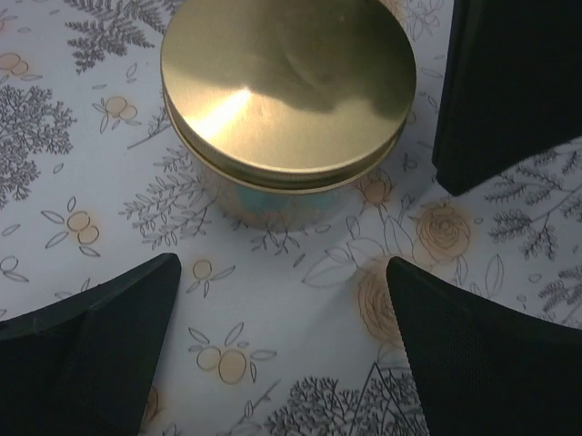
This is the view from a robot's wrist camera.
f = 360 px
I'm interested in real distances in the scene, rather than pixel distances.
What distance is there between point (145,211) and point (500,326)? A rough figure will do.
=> around 14 cm
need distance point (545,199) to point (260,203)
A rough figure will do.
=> around 15 cm
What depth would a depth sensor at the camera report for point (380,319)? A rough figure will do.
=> around 16 cm
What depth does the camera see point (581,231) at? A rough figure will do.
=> around 18 cm
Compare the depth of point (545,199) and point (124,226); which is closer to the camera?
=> point (124,226)
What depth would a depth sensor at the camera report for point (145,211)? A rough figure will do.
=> around 16 cm
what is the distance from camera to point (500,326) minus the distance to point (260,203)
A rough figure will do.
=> around -5 cm
